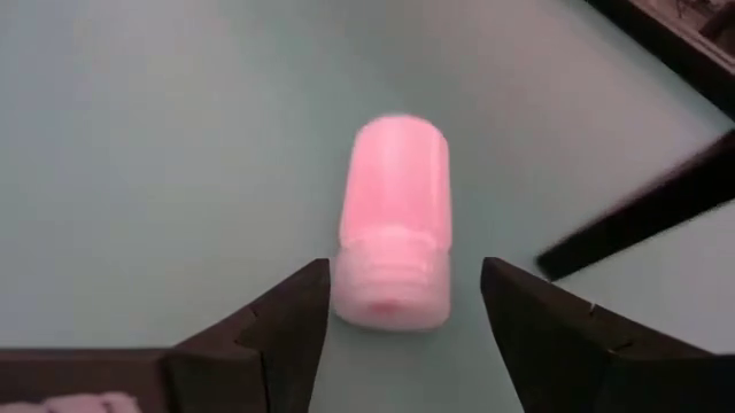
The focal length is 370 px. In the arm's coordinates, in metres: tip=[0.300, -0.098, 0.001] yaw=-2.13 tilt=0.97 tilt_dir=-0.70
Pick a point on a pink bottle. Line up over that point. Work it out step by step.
Pink bottle: at (392, 271)
Going straight down, the gripper lands at: (405, 271)
Gap right in the picture ≈ -0.006 m
Gap up in the picture ≈ -0.005 m
Picture right, in the arm's axes = (cos(yaw), sin(yaw)) = (cos(-2.13), sin(-2.13)) = (-0.531, -0.848)
Picture up, in the arm's axes = (-sin(yaw), cos(yaw)) = (0.848, -0.531)
Move = gap right · picture right + gap up · picture up = -0.006 · (-0.531, -0.848) + (-0.005) · (0.848, -0.531) = (-0.001, 0.008) m
Goal = tip + move = (0.300, -0.098) + (-0.001, 0.008) = (0.299, -0.090) m
Length of the move = √((-0.001)² + 0.008²) = 0.008 m
Already lined up (within 0.02 m)? 0.008 < 0.02, so yes
